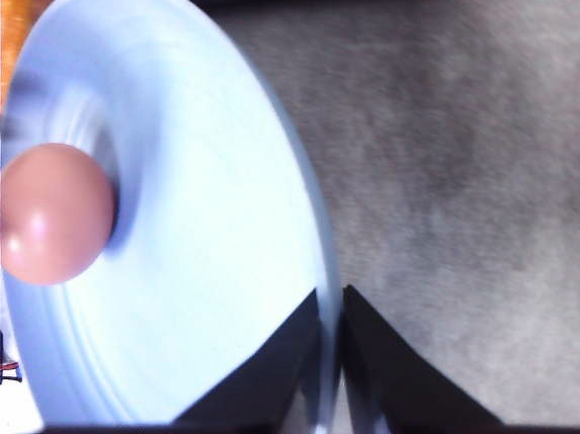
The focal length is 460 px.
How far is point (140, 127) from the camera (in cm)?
17.5
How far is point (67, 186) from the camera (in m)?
0.17
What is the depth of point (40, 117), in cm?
19.6
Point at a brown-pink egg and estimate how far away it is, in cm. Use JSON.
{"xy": [57, 200], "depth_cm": 16.9}
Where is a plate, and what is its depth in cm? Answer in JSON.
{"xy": [129, 77], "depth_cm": 16.8}
